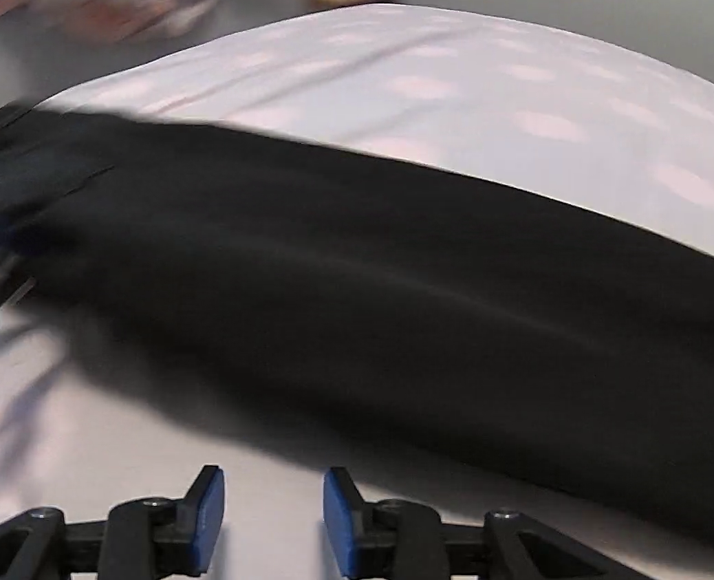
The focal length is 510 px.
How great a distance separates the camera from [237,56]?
70.7cm

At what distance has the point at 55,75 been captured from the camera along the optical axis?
4.127 feet

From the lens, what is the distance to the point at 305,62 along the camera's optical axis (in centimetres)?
65.1

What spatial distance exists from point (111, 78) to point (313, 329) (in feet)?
2.43

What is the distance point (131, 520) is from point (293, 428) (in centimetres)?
12.9

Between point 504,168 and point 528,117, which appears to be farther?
point 528,117

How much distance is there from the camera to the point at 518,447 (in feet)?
0.51

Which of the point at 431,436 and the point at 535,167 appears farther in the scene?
the point at 535,167

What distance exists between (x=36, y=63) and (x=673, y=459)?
5.342 feet

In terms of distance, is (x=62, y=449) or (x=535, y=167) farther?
(x=535, y=167)

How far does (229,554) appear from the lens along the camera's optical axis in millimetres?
162

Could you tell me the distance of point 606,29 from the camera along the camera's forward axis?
1.46m

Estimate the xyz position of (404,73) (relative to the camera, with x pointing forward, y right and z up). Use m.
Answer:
(0.598, 0.065, 0.266)

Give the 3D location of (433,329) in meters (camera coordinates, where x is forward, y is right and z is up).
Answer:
(0.173, 0.026, -0.013)

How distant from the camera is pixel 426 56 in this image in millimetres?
673

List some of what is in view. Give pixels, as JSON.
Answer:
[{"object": "jeans", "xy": [422, 320]}]

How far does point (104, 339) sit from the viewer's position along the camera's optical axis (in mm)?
247

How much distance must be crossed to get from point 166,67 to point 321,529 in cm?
74.1
